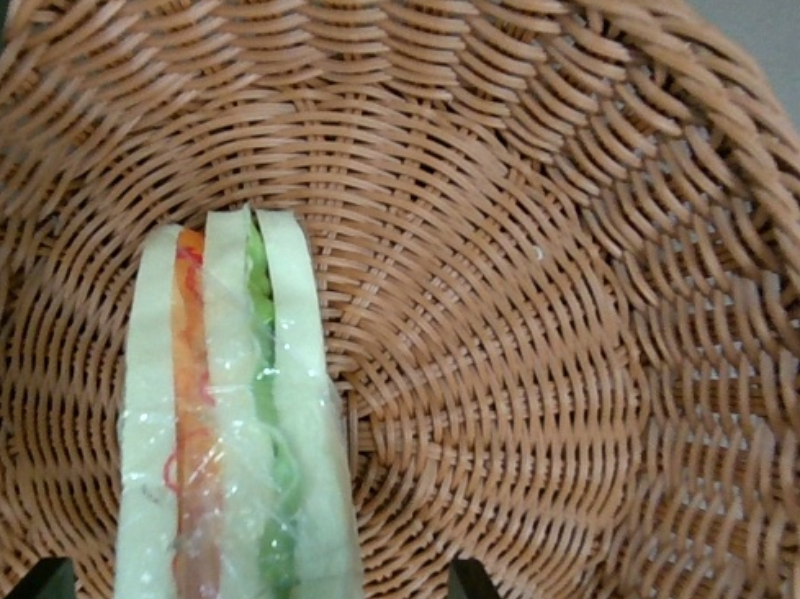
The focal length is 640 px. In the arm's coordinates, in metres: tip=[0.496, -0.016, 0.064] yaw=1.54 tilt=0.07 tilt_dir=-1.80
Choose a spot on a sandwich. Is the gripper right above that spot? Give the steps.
Sandwich: pixel (231, 504)
Spot straight below the gripper: (266, 568)
Error right in the picture ≈ -0.003 m
Error up in the picture ≈ 0.028 m
Picture right, in the arm's axes = (cos(yaw), sin(yaw)) = (cos(1.54), sin(1.54)) = (0.031, 1.000)
Picture up, in the arm's axes = (-sin(yaw), cos(yaw)) = (-1.000, 0.031)
Move = error right * picture right + error up * picture up = -0.003 * (0.031, 1.000) + 0.028 * (-1.000, 0.031) = (-0.028, -0.002) m
Target = tip + move = (0.496, -0.016) + (-0.028, -0.002) = (0.468, -0.018) m
Distance to move = sqrt((-0.028)^2 + (-0.002)^2) = 0.028 m
Lined up (within 0.02 m)? 0.028 >= 0.02, so no
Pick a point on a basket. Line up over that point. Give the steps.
Basket: pixel (571, 292)
Spot straight below the gripper: (266, 568)
Error right in the picture ≈ 0.090 m
Error up in the picture ≈ 0.068 m
Picture right, in the arm's axes = (cos(yaw), sin(yaw)) = (cos(1.54), sin(1.54)) = (0.031, 1.000)
Picture up, in the arm's axes = (-sin(yaw), cos(yaw)) = (-1.000, 0.031)
Move = error right * picture right + error up * picture up = 0.090 * (0.031, 1.000) + 0.068 * (-1.000, 0.031) = (-0.065, 0.092) m
Target = tip + move = (0.496, -0.016) + (-0.065, 0.092) = (0.431, 0.076) m
Distance to move = sqrt((-0.065)^2 + 0.092^2) = 0.113 m
Lined up before the move (within 0.02 m)? 0.113 >= 0.02, so no
